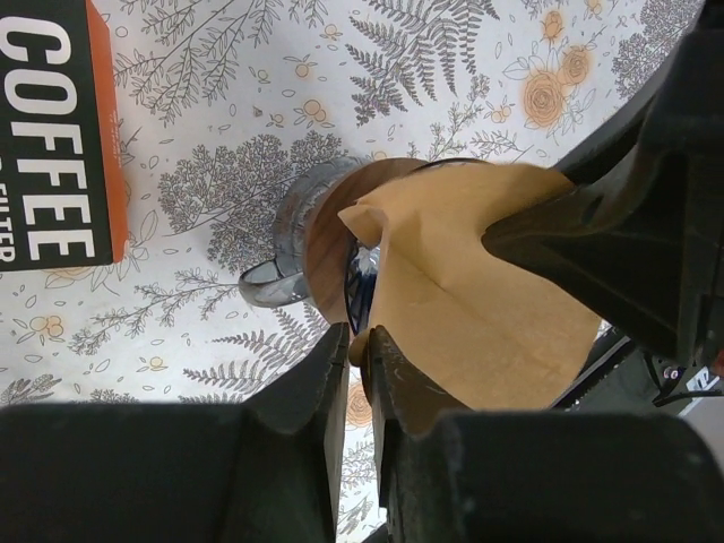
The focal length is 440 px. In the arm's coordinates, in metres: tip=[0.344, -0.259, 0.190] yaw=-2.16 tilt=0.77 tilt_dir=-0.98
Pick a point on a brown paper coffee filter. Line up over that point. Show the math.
Brown paper coffee filter: pixel (491, 330)
Spot straight below the gripper: (308, 291)
Error right in the image ≈ 0.067 m
Error up in the image ≈ -0.010 m
Image right, in the arm's axes = (cos(yaw), sin(yaw)) = (cos(-2.16), sin(-2.16)) = (-0.556, -0.831)
Image up, in the arm's axes = (-sin(yaw), cos(yaw)) = (0.831, -0.556)
Move = error right · image right + error up · image up = 0.067 · (-0.556, -0.831) + (-0.010) · (0.831, -0.556) = (-0.046, -0.050) m
Target = tip + move = (0.344, -0.259) + (-0.046, -0.050) = (0.298, -0.309) m
Distance to move = √((-0.046)² + (-0.050)²) = 0.068 m
Lined up to begin with (within 0.02 m)? 0.068 ≥ 0.02, so no
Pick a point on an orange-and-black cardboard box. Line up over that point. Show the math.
Orange-and-black cardboard box: pixel (61, 178)
Spot straight below the gripper: (308, 291)
Error right in the image ≈ -0.110 m
Error up in the image ≈ 0.054 m
Image right, in the arm's axes = (cos(yaw), sin(yaw)) = (cos(-2.16), sin(-2.16)) = (-0.556, -0.831)
Image up, in the arm's axes = (-sin(yaw), cos(yaw)) = (0.831, -0.556)
Move = error right · image right + error up · image up = -0.110 · (-0.556, -0.831) + 0.054 · (0.831, -0.556) = (0.106, 0.061) m
Target = tip + move = (0.344, -0.259) + (0.106, 0.061) = (0.450, -0.198) m
Distance to move = √(0.106² + 0.061²) = 0.122 m
Lined up to begin with (within 0.02 m)? 0.122 ≥ 0.02, so no
